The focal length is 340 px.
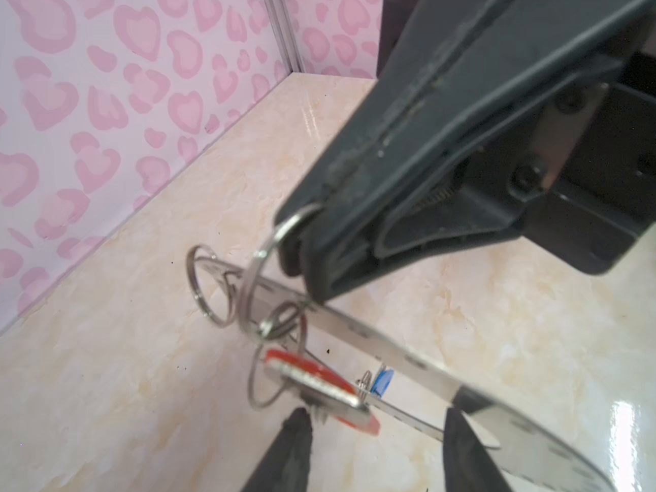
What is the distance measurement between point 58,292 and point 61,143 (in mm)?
192

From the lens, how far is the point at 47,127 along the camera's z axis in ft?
1.66

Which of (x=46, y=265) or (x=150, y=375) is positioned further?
(x=46, y=265)

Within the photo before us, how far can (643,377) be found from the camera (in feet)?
0.87

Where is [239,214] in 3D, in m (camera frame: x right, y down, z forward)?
(-0.127, -0.046, 0.530)

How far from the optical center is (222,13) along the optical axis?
2.185ft

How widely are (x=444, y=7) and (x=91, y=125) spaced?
24.18 inches

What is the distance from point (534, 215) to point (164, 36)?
2.219 ft

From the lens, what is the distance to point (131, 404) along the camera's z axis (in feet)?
1.26

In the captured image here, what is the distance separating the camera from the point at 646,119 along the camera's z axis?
0.07 metres

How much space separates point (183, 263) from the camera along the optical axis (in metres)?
0.49

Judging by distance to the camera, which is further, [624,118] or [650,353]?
[650,353]

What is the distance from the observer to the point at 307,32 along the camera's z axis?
767mm

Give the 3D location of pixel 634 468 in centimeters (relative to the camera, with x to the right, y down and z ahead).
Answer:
(23.3, 15.8, 23.5)

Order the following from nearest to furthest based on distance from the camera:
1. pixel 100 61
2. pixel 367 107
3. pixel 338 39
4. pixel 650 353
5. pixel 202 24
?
1. pixel 367 107
2. pixel 650 353
3. pixel 100 61
4. pixel 202 24
5. pixel 338 39

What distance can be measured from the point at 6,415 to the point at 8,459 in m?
0.05

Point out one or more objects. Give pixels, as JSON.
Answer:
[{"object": "blue-tagged key", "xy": [382, 382]}, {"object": "keyring", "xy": [531, 433]}, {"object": "red-tagged key", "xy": [320, 390]}]

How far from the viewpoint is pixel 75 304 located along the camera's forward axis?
494 mm
